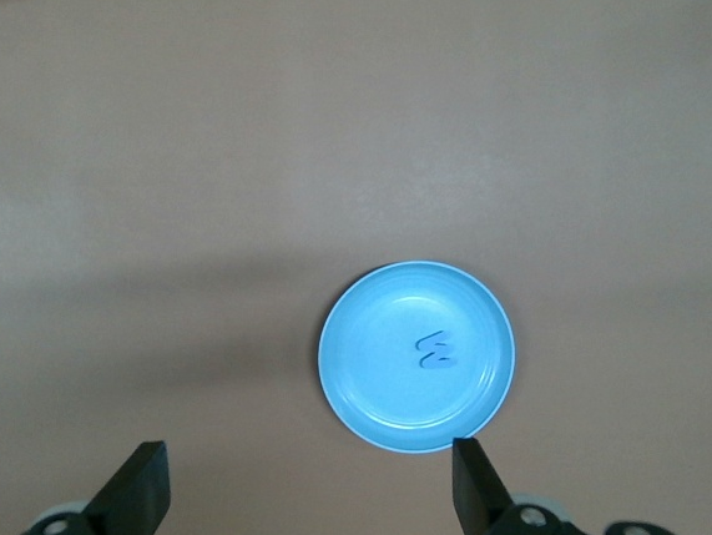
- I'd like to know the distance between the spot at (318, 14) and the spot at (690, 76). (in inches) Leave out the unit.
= 15.1
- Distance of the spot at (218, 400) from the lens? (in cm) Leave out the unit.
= 50.3
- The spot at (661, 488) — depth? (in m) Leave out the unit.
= 0.532
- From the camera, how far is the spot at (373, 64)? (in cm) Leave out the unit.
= 48.6
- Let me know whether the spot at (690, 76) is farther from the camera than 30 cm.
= yes
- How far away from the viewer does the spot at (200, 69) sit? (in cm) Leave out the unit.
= 47.8
